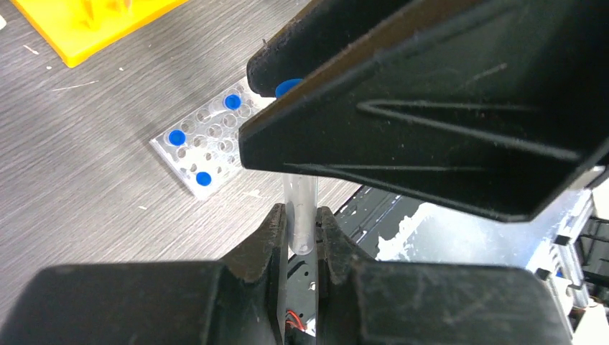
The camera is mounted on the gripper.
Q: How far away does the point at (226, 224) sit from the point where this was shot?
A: 361 mm
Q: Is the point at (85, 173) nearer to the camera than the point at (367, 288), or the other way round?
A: The point at (367, 288)
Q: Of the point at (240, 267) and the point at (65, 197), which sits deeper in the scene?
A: The point at (65, 197)
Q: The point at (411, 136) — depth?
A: 79 mm
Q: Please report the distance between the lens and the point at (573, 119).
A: 67 mm
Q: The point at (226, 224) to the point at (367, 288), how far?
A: 342 mm
